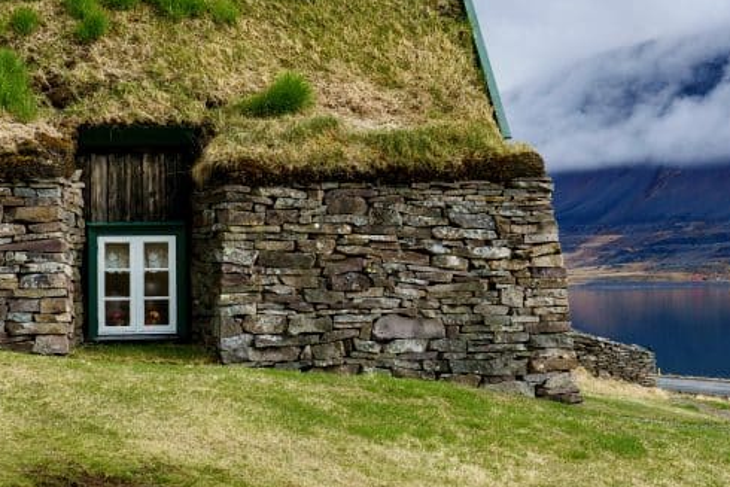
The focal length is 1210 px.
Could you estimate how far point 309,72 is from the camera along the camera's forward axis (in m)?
27.5

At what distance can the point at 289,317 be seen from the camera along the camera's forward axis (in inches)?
917

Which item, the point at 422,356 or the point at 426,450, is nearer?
the point at 426,450

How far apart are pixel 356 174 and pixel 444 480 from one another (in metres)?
8.14

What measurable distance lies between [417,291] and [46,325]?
7.14 meters

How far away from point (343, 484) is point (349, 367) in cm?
708

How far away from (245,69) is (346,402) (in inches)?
394

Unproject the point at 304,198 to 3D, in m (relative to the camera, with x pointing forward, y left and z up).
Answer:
(23.59, 1.18, 0.88)

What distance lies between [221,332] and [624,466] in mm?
8026

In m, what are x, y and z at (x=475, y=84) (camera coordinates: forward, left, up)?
(28.12, -2.59, 3.72)

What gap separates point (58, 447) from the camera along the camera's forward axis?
1618cm

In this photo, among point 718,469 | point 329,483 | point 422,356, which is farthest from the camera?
point 422,356

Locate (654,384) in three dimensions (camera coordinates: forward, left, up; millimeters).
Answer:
(54149, -12895, -6287)

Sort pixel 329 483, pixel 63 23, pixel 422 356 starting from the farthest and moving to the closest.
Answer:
pixel 63 23
pixel 422 356
pixel 329 483

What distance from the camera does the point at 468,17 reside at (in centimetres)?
2997

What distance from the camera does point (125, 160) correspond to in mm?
26119

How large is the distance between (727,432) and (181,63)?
14.2 meters

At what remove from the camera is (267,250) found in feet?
76.6

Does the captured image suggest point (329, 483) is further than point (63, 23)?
No

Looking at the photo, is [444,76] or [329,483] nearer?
[329,483]

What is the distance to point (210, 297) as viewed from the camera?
2409 cm

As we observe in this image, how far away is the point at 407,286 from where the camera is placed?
23.8m

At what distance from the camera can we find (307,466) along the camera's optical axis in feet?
55.0
